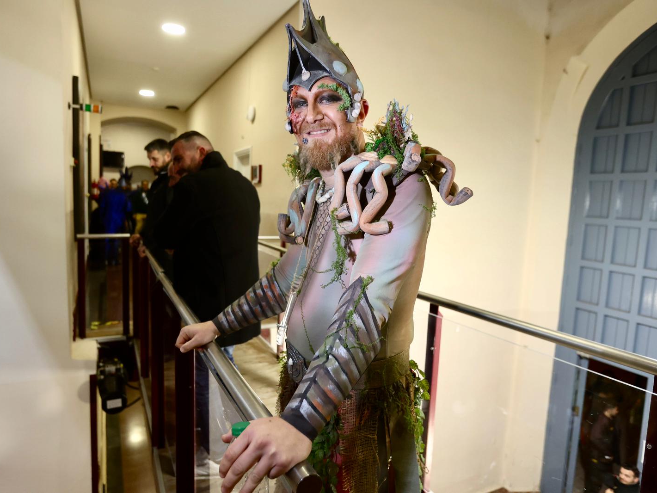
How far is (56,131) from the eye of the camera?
233cm

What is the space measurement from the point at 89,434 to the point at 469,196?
2.94 metres

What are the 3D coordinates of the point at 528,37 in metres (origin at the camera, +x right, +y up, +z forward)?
(1.72, 1.80, 3.79)

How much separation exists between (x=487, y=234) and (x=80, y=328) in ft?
11.6

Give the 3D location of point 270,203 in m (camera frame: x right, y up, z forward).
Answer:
(-0.55, 0.40, 4.07)

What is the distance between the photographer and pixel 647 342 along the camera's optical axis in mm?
3287

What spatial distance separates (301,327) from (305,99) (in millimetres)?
627

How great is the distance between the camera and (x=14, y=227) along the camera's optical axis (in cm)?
231

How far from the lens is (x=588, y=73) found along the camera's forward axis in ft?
11.7

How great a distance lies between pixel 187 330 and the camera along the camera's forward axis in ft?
4.19

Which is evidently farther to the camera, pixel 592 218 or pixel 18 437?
pixel 592 218

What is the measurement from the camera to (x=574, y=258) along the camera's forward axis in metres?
3.81

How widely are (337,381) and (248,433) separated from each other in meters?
0.22

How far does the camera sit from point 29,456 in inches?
103

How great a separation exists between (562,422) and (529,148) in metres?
2.56

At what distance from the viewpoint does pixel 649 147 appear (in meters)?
3.27

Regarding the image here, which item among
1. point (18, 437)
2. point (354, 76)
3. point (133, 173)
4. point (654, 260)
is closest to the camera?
point (354, 76)

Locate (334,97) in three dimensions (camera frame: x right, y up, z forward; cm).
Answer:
(2, 40, 117)

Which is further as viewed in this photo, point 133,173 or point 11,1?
point 133,173

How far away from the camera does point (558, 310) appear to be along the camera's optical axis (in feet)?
13.0

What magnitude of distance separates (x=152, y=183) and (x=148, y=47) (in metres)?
2.36

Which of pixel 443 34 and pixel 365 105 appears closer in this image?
pixel 365 105

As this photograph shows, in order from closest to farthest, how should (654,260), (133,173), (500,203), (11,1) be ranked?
1. (11,1)
2. (654,260)
3. (500,203)
4. (133,173)
